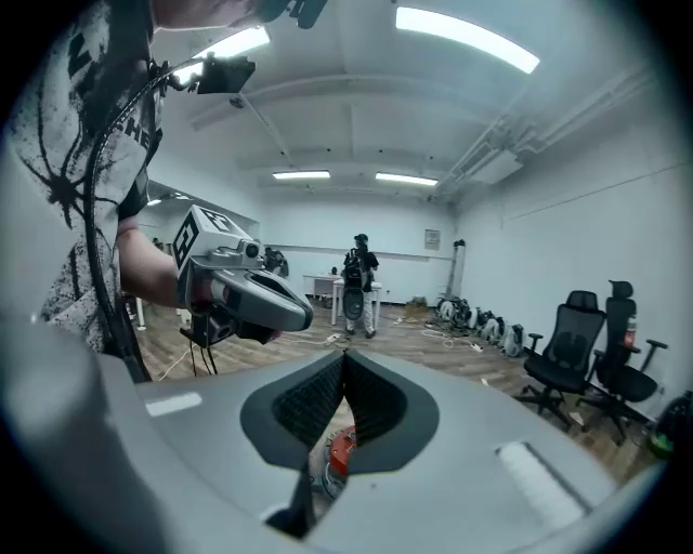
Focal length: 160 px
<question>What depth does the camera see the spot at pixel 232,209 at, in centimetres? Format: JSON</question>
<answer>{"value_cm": 319.7}</answer>
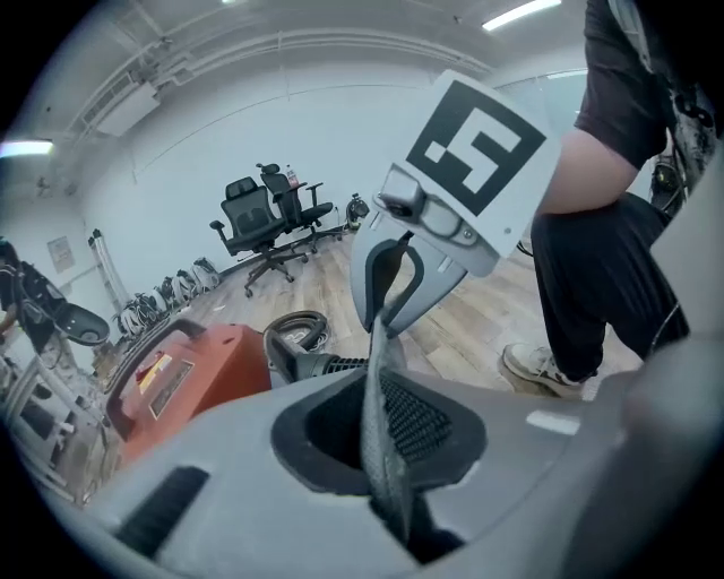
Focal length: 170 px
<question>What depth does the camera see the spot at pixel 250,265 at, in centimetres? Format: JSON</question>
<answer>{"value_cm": 220.6}</answer>
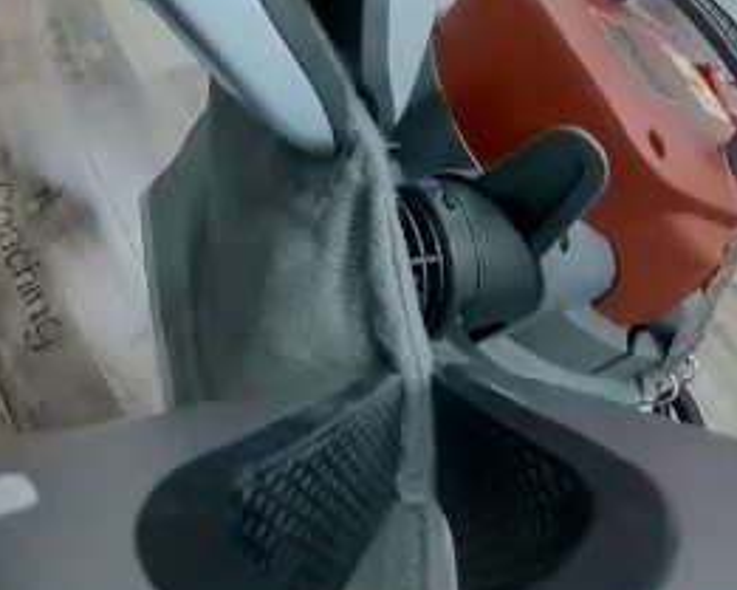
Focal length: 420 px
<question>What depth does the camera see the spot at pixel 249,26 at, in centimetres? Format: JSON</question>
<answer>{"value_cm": 7.6}</answer>
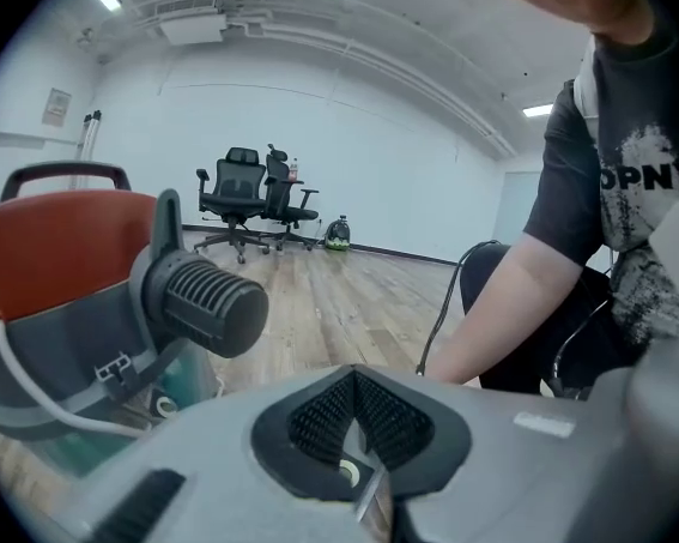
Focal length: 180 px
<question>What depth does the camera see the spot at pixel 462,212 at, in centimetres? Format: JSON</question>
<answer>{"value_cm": 311.0}</answer>
